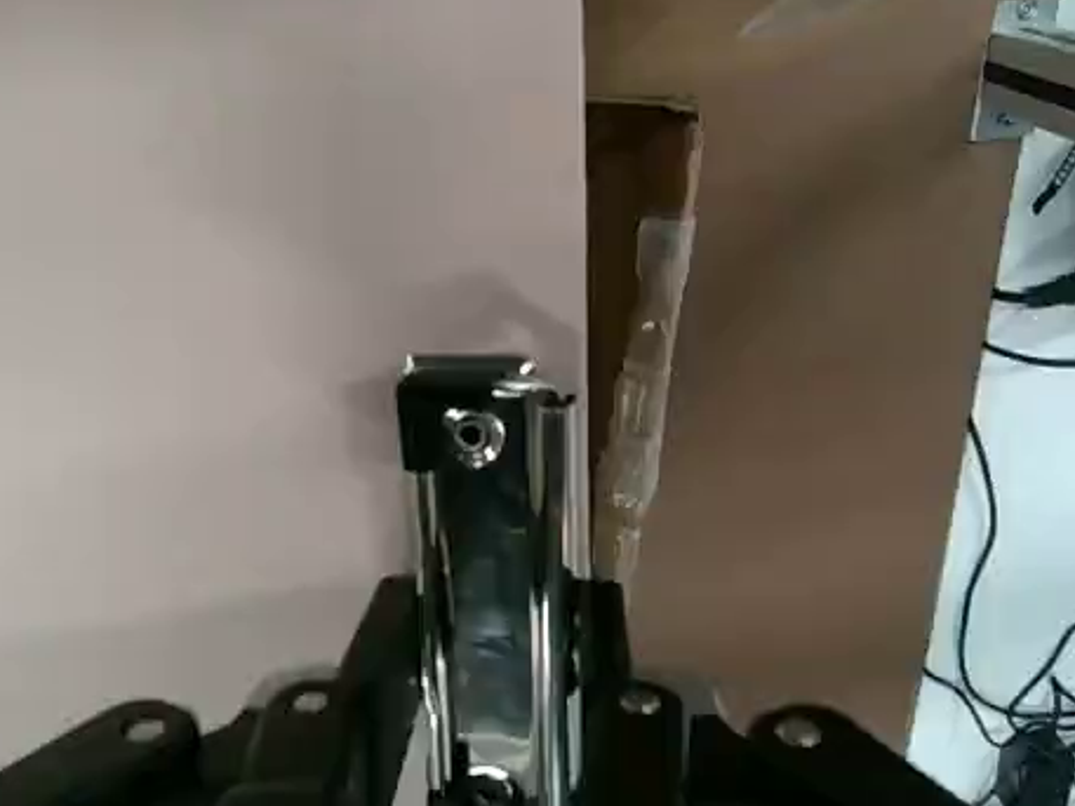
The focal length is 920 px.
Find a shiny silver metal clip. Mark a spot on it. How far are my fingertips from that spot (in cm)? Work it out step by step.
Where the fingertips would meet: at (503, 628), depth: about 15.6 cm
Shiny silver metal clip: at (488, 431), depth: about 13.2 cm
Forward = object depth - fingertip depth = 13.2 - 15.6 = -2.4 cm
Right of the fingertips: about -0.1 cm
Down from the fingertips: about -3.6 cm
Straight-line distance = sqrt(forward^2 + right^2 + down^2) = sqrt((-2.4)^2 + (-0.1)^2 + (-3.6)^2) = 4.3 cm
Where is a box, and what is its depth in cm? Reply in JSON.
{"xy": [791, 536], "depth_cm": 62.2}
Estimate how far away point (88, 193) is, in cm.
13.2
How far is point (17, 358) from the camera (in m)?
0.138
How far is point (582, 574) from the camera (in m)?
0.147
